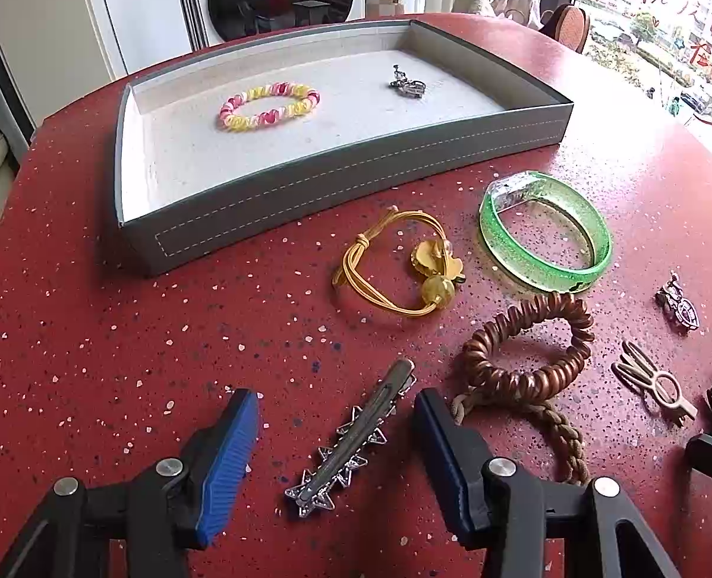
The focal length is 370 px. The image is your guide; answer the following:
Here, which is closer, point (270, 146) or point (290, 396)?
point (290, 396)

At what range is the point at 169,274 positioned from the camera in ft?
0.530

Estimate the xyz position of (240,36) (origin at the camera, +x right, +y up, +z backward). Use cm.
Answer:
(-36.8, 85.0, -96.7)

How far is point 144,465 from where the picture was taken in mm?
112

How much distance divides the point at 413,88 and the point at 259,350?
22.8 centimetres

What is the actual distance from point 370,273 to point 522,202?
4.07 inches

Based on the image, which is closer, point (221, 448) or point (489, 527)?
point (489, 527)

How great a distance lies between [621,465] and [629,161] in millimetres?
250

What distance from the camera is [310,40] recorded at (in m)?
0.287

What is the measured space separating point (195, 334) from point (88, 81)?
94.6cm

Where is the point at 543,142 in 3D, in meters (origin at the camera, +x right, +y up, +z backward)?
(0.134, 0.105, -0.221)

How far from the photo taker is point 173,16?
0.820m

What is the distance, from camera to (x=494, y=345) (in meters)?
0.134

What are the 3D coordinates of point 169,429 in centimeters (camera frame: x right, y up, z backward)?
(-7.2, -5.4, -12.1)

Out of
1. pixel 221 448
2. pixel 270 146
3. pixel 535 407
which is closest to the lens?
pixel 221 448

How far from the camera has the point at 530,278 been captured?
155 millimetres

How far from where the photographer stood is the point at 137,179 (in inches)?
7.32

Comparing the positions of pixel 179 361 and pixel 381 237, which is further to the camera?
pixel 381 237

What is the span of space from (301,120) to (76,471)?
9.54 inches

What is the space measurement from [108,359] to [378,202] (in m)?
0.154

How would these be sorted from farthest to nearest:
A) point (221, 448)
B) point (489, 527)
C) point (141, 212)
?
point (141, 212) > point (221, 448) > point (489, 527)

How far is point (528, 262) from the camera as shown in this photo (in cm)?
15.2

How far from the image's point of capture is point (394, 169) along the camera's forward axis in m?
0.182
